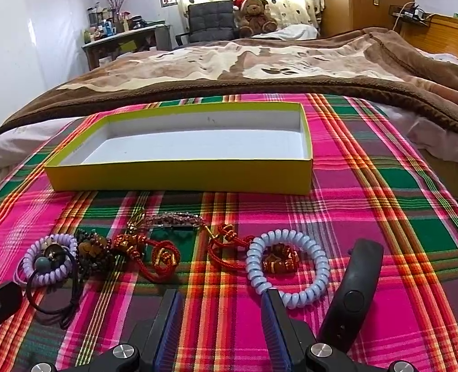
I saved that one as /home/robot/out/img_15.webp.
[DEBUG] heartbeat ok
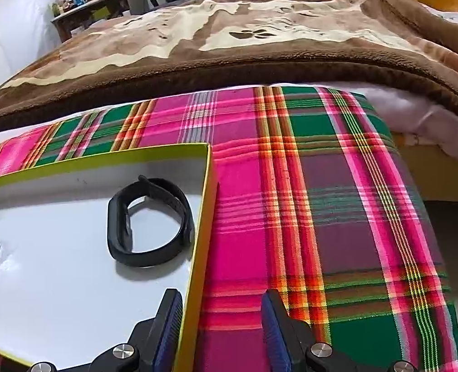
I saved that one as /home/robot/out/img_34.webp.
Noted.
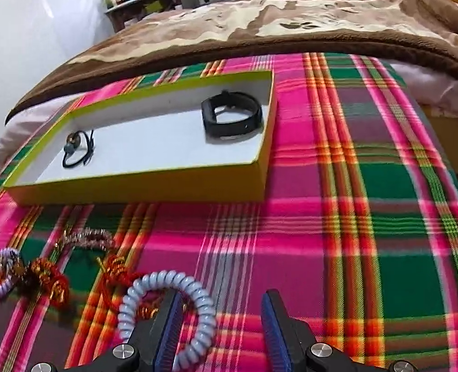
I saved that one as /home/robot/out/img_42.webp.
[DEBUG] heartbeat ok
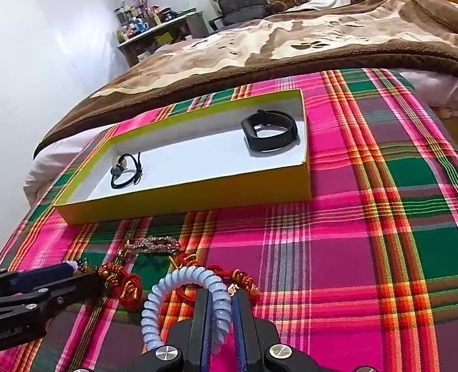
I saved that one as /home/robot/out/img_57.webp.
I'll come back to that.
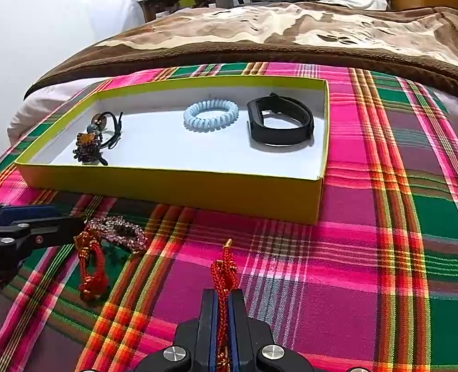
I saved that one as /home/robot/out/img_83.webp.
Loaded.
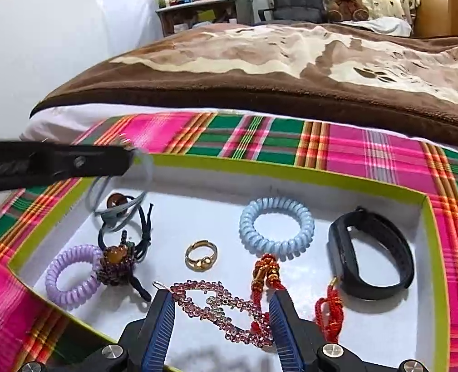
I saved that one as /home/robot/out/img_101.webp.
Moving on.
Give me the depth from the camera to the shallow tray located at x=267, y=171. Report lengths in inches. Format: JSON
{"estimate_in": 8.2}
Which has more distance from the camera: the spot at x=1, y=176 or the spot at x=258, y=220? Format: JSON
{"estimate": "spot at x=258, y=220"}
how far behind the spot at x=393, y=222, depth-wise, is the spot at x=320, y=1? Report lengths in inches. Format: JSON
{"estimate_in": 64.7}
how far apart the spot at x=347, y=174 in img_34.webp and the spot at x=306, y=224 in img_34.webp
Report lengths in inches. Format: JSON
{"estimate_in": 2.2}
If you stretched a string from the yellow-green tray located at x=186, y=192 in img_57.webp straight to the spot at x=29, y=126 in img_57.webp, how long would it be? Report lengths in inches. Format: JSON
{"estimate_in": 66.6}
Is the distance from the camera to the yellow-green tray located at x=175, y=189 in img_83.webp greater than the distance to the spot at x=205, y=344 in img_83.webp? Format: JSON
{"estimate": true}
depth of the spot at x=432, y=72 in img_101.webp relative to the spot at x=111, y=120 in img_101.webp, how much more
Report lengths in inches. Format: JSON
{"estimate_in": 14.7}
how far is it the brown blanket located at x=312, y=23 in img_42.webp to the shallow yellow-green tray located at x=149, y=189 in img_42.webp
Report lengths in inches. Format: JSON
{"estimate_in": 35.0}
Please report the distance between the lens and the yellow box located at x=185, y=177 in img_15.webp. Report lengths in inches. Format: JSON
{"estimate_in": 9.2}
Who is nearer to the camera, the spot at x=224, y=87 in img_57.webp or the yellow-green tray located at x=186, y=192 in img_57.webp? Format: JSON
{"estimate": "yellow-green tray located at x=186, y=192 in img_57.webp"}
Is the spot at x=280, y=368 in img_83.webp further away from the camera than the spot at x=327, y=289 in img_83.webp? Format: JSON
{"estimate": false}
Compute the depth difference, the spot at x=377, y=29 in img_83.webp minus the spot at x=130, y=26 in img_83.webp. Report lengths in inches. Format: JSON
{"estimate_in": -43.8}
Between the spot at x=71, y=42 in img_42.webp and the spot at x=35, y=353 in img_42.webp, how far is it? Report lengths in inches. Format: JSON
{"estimate_in": 88.1}
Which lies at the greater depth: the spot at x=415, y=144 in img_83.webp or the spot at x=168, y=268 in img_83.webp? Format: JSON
{"estimate": "spot at x=415, y=144 in img_83.webp"}
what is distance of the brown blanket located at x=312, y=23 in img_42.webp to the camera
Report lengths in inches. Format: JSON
{"estimate_in": 31.3}
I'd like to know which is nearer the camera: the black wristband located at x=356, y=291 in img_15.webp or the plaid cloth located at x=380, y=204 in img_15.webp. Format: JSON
{"estimate": "black wristband"}
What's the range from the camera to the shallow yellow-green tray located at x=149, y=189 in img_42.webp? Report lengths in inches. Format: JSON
{"estimate_in": 7.4}
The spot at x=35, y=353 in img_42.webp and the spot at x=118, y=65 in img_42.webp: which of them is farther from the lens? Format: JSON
{"estimate": "spot at x=118, y=65 in img_42.webp"}
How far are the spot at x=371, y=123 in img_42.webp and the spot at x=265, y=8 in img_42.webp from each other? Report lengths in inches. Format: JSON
{"estimate_in": 43.4}
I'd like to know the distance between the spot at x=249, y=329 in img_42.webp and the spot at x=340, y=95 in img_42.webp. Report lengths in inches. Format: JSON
{"estimate_in": 9.3}
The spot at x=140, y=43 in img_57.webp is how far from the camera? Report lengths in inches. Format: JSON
{"estimate_in": 93.2}
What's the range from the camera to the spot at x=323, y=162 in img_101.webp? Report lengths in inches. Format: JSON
{"estimate_in": 10.0}
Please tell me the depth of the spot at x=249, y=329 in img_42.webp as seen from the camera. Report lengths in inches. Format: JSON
{"estimate_in": 4.8}
